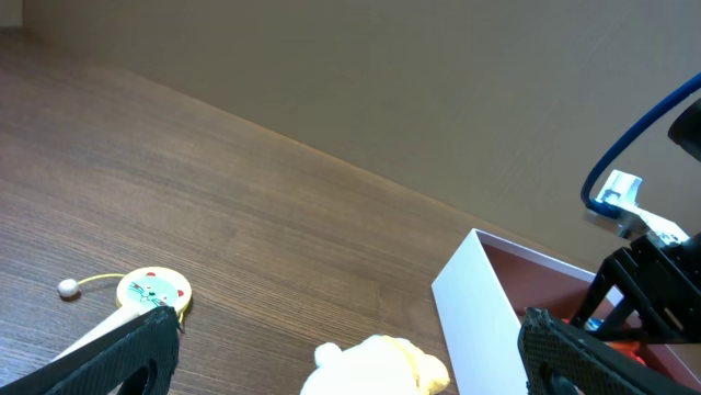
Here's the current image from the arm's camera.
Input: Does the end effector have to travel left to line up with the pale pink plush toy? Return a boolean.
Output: False
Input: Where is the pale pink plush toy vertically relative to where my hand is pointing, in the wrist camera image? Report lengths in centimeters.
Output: down 11.3
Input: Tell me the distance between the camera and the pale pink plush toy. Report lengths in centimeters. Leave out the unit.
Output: 21.4
